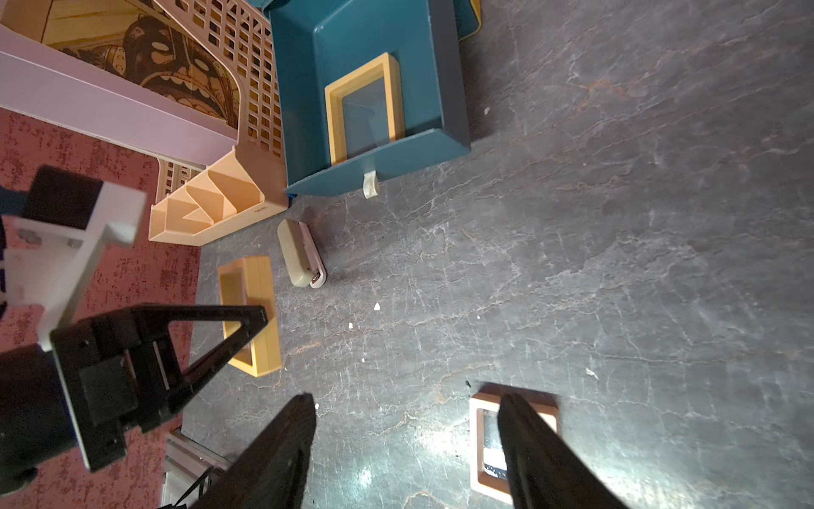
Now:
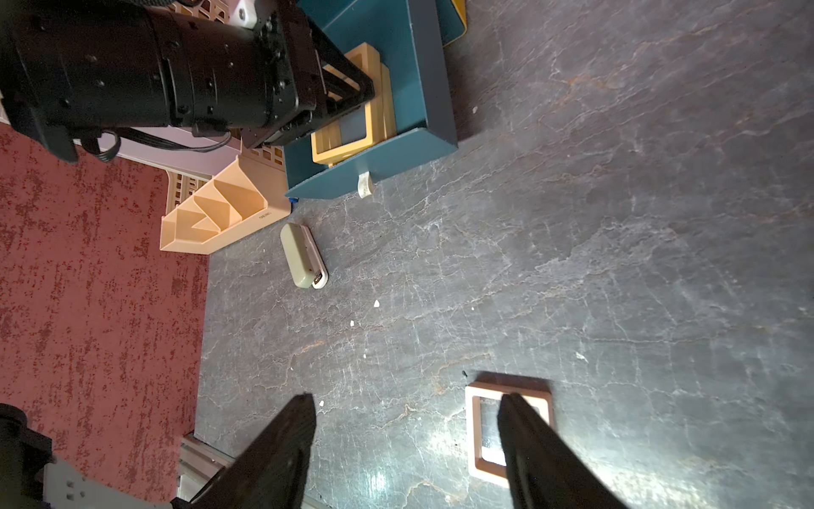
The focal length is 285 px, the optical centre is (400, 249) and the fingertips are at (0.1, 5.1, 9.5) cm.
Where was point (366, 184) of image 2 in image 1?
[372, 184]
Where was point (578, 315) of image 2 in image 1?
[589, 330]
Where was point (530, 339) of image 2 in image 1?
[537, 351]
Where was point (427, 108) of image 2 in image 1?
[444, 108]
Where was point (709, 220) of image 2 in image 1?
[730, 239]
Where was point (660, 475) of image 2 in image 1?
[670, 498]
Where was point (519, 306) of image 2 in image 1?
[527, 317]
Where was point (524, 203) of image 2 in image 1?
[536, 211]
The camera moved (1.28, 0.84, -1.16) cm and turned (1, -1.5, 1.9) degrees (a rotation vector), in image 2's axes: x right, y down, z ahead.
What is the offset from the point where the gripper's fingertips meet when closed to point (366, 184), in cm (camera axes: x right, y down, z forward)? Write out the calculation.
Same point in image 1: (372, 184)
Lens distortion: small
Without the rotation = (372, 184) rotated by (-1, 1.5, -1.9) degrees = (378, 190)
Shift in x = 378 - 366 = 12 px
Pixels from centre = 378 - 400 = -22 px
Depth = (focal length * move right - pixels from centre * move ahead) / shift = (285 * 1.28 - (-22) * (-1.16)) / 12 = (364.8 - 25.52) / 12 = 339.28 / 12 = 28.3 cm
Right of the camera ≈ -3.4 cm
Down from the camera ≈ -6.0 cm
Offset = (right, down, depth) - fingertips = (-3.4, -6.0, 28.3) - (0.1, 5.1, 9.5) = (-3.5, -11.1, 18.8) cm
Would closing now pinch that exact spot? no
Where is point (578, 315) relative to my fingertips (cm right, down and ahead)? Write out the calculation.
Same point in image 1: (589, 330)
Lens distortion: small
Without the rotation = (589, 330) rotated by (-1, 1.5, -1.9) degrees = (604, 330)
Shift in x = 604 - 578 = 26 px
Pixels from centre = 604 - 400 = 204 px
Depth = (focal length * move right - pixels from centre * move ahead) / shift = (285 * 1.28 - 204 * (-1.16)) / 26 = (364.8 - (-236.64)) / 26 = 601.44 / 26 = 23.1 cm
Right of the camera ≈ 14.4 cm
Down from the camera ≈ 5.0 cm
Offset = (right, down, depth) - fingertips = (14.4, 5.0, 23.1) - (0.1, 5.1, 9.5) = (14.3, -0.1, 13.6) cm
Would closing now pinch that exact spot? no
